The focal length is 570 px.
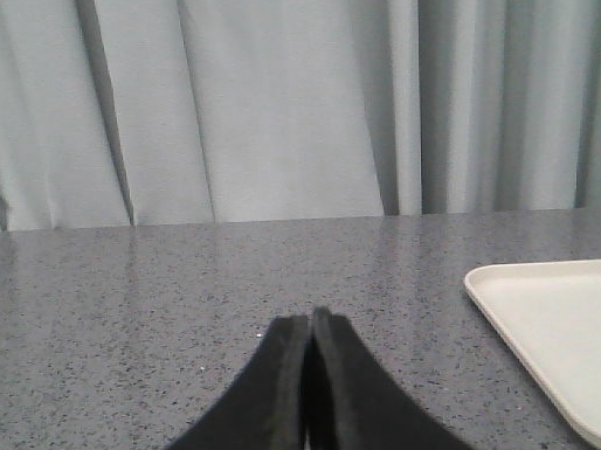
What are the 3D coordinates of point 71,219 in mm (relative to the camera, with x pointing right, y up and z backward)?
(-248, 6, -629)

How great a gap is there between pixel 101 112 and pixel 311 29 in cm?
23.5

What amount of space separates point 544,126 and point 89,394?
1.726 feet

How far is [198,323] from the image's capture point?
396 mm

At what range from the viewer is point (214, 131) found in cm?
62.0

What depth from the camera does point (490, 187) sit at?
668 millimetres

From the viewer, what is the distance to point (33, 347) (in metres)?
0.372

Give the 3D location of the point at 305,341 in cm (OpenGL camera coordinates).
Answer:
(0.1, -2.2, -10.8)

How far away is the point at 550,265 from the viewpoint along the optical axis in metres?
0.435

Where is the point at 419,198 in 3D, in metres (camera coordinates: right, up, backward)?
(0.135, 0.031, -0.649)

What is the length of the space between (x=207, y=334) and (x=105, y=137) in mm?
318

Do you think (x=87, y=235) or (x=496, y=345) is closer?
(x=496, y=345)

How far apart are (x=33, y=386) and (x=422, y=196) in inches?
18.27

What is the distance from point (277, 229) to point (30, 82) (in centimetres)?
28.7

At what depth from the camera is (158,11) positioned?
1.842ft

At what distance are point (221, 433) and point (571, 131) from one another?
0.637 meters

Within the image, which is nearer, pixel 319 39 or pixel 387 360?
pixel 387 360

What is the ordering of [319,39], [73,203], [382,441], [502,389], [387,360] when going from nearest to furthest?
[382,441] → [502,389] → [387,360] → [319,39] → [73,203]

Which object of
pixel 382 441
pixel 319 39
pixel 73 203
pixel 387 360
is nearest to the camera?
pixel 382 441

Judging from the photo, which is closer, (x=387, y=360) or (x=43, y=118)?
(x=387, y=360)

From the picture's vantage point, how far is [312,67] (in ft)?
1.951

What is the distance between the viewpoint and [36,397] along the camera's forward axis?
0.317 m

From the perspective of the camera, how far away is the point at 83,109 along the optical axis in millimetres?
593
